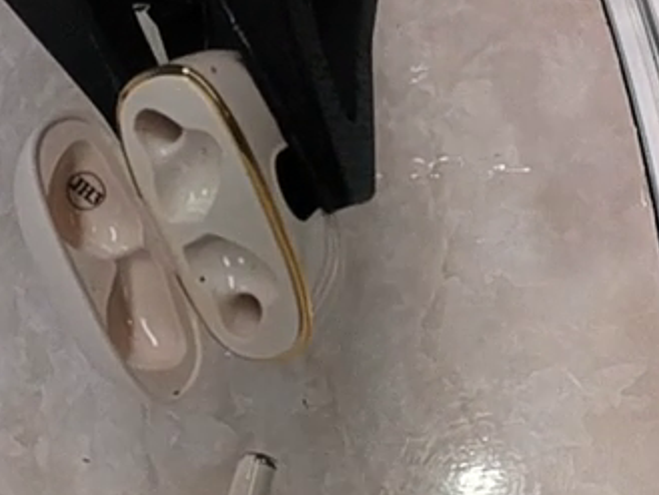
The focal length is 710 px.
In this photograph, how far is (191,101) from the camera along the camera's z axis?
104mm

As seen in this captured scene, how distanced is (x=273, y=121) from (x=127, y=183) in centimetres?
2.7

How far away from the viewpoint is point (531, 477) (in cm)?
26.4

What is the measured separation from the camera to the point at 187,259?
0.117 meters

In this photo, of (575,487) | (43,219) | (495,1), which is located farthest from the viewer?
(495,1)

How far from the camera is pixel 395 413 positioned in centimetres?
29.3

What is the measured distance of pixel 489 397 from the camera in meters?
0.277

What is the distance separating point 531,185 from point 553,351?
0.068m

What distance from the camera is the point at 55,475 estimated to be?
373 mm

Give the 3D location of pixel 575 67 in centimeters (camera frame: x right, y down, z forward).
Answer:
(10.5, -7.4, 28.1)

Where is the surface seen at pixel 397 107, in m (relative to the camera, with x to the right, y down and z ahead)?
(0.031, -0.063, 0.315)

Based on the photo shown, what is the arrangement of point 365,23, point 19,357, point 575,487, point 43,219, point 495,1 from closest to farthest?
1. point 43,219
2. point 365,23
3. point 575,487
4. point 495,1
5. point 19,357

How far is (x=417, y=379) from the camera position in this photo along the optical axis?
0.292 meters

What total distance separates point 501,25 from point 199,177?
0.228 metres

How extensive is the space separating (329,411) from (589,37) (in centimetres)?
19.7

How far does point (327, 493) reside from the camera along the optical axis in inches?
11.83

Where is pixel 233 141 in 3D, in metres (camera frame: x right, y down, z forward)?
(-0.014, -0.016, 0.105)

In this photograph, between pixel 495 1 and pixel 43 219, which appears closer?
pixel 43 219

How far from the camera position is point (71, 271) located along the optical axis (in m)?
0.103

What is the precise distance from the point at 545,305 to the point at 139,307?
19.6cm

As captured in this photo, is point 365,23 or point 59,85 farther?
point 59,85

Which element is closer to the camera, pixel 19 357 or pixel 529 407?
pixel 529 407

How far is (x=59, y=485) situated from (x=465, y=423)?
23.7cm
